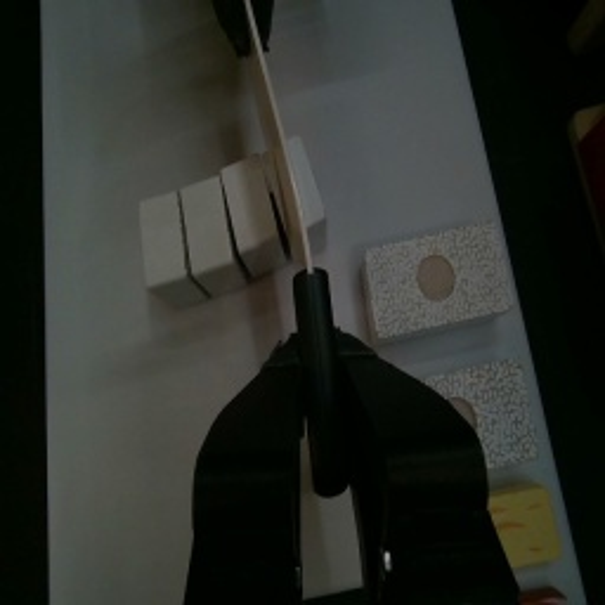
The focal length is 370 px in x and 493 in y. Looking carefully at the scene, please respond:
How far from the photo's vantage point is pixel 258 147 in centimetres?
23.6

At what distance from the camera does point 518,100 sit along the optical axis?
0.23m

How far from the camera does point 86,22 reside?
263 mm

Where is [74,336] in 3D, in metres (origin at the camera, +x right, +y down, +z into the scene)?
(-0.137, 0.016, 0.220)

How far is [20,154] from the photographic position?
0.24 metres

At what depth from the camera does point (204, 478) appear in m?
0.07

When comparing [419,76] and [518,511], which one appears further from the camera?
[419,76]

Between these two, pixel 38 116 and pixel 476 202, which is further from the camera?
pixel 38 116

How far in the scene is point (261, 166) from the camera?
0.609ft

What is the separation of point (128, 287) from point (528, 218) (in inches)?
9.47

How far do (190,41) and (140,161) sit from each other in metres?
0.07

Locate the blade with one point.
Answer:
(282,147)

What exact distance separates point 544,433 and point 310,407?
0.16m

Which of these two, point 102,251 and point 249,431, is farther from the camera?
point 102,251

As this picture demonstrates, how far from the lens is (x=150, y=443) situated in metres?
0.21

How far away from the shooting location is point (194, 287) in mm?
194

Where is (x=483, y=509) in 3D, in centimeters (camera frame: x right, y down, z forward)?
(3.4, 3.0, 7.1)

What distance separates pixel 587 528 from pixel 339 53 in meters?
0.25
